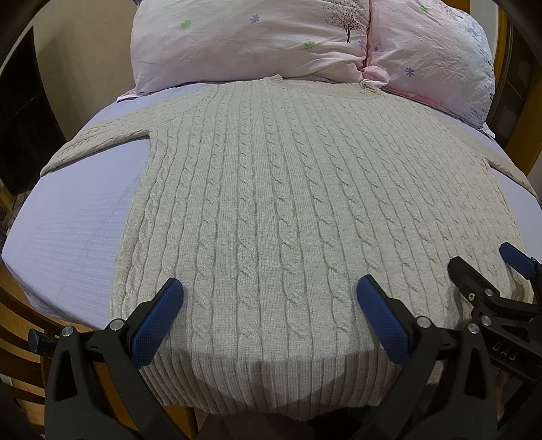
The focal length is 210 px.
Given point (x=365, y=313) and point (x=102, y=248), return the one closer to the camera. point (x=365, y=313)
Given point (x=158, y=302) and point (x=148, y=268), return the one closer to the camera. point (x=158, y=302)
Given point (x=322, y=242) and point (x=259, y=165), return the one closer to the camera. point (x=322, y=242)
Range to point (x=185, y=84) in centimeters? 34.1
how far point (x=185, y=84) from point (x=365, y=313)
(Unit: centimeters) 47.0
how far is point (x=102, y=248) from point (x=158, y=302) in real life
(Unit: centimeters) 9.5
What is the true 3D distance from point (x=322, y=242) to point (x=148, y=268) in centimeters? 10.8
